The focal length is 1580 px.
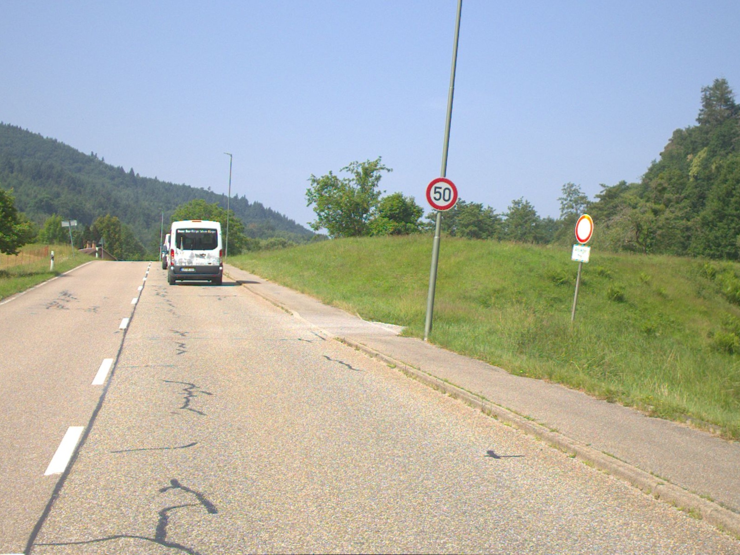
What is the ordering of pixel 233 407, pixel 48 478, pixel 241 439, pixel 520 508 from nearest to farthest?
pixel 520 508
pixel 48 478
pixel 241 439
pixel 233 407

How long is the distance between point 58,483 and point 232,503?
1430 mm

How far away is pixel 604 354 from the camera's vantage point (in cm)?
2790

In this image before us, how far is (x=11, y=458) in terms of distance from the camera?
1180 centimetres

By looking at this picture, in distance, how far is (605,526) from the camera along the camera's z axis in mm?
8951

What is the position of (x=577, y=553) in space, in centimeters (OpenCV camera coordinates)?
(108, 142, 824)

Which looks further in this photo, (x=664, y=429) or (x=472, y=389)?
(x=472, y=389)

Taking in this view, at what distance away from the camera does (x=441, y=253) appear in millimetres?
58701

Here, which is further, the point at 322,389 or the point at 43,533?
the point at 322,389

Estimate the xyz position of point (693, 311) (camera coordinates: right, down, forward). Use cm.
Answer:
(1232, 127, 6034)

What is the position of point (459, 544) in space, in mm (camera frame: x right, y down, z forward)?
(477, 1410, 8454)

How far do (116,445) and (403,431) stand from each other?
2583 mm

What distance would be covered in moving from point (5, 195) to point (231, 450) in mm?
58383

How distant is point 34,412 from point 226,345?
33.8 feet

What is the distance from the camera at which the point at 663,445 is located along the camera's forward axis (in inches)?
489

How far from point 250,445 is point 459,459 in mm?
1760

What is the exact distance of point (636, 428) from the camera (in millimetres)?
13642

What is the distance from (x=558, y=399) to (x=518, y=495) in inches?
252

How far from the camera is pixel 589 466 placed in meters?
11.5

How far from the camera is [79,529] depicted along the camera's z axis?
8.77 m

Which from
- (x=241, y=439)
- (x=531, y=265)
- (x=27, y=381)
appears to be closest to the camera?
(x=241, y=439)

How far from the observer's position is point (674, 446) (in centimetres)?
1244

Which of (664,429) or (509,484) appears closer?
(509,484)
